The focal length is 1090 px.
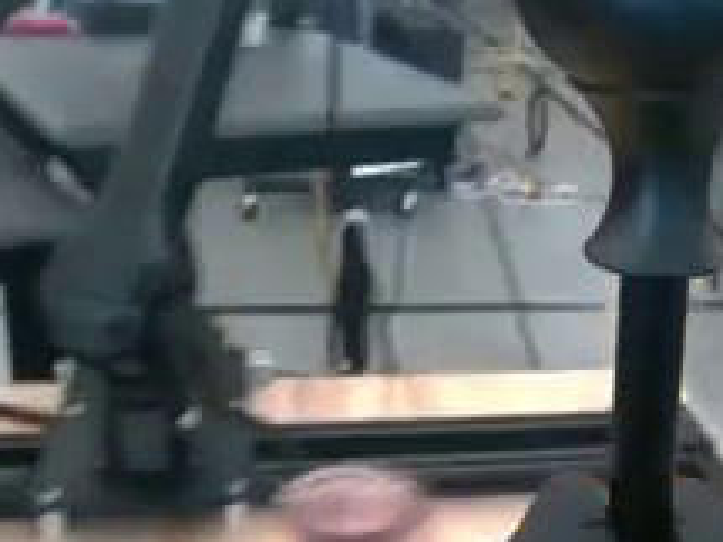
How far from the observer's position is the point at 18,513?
2.220 ft

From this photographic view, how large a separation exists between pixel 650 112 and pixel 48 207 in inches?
37.84

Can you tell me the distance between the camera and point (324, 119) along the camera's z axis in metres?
1.064

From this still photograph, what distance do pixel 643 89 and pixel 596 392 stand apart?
770 millimetres

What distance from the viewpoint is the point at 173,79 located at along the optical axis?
0.641 meters

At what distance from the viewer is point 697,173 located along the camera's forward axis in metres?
0.088

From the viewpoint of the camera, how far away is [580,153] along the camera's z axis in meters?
4.651

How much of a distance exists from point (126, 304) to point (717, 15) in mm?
578

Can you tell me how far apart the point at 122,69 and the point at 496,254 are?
7.779ft

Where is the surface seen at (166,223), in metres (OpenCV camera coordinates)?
(-0.107, -0.026, 0.647)

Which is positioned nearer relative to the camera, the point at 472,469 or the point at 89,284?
the point at 89,284

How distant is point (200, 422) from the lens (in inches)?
27.24

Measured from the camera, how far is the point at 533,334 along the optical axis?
2.970 metres

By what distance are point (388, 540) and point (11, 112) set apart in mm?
952

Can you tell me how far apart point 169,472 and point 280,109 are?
0.484 meters

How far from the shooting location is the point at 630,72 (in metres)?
0.086

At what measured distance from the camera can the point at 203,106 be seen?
65.0 centimetres

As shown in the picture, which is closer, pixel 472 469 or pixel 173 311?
pixel 173 311

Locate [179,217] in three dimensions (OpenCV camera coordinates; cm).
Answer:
(-10.1, -3.0, 66.0)

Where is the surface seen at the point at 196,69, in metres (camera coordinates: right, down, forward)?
(-0.088, -0.111, 0.638)
